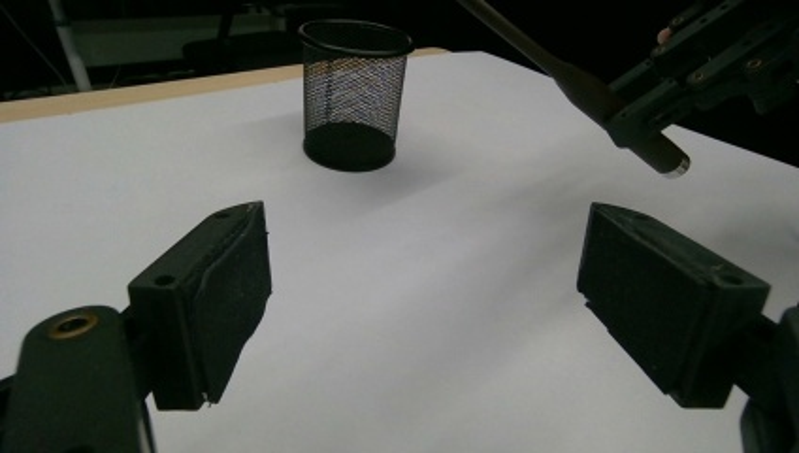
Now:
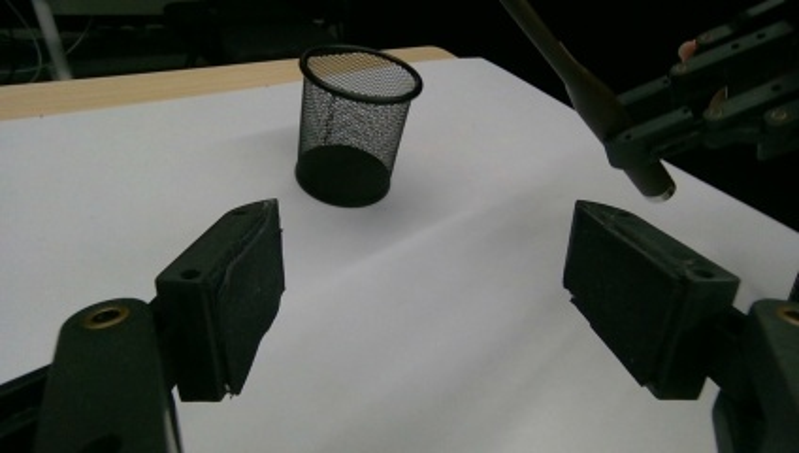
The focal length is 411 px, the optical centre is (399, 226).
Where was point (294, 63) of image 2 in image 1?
[301, 67]
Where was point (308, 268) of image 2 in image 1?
[316, 223]
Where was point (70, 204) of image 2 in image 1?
[92, 178]
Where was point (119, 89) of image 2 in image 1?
[139, 95]
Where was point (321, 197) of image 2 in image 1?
[328, 164]
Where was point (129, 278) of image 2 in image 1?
[145, 234]
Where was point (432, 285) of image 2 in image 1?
[440, 234]
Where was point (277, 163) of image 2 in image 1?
[286, 141]
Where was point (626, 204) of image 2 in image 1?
[638, 164]
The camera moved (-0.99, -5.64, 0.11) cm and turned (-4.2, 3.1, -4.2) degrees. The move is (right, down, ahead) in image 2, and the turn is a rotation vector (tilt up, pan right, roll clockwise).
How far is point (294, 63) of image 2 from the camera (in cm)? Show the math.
Same point in image 1: (301, 67)
Lens distortion: small
Without the rotation = (301, 67) rotated by (4.2, -3.1, 4.2) degrees = (287, 21)
Parallax in y = 21 - 63 = -42 px
Pixels from centre = 21 - 226 = -205 px
Depth = (focal length * move down - pixels from centre * move ahead) / parallax = (411 * (-5.64) - (-205) * 0.11) / (-42) = (-2318.04 - (-22.55)) / (-42) = -2295.49 / (-42) = 54.7 cm
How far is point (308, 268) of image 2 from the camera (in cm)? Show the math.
Same point in image 1: (316, 223)
Lens distortion: small
Without the rotation = (316, 223) rotated by (4.2, -3.1, 4.2) degrees = (294, 186)
Parallax in y = 186 - 268 = -82 px
Pixels from centre = 186 - 226 = -40 px
Depth = (focal length * move down - pixels from centre * move ahead) / parallax = (411 * (-5.64) - (-40) * 0.11) / (-82) = (-2318.04 - (-4.4)) / (-82) = -2313.64 / (-82) = 28.2 cm
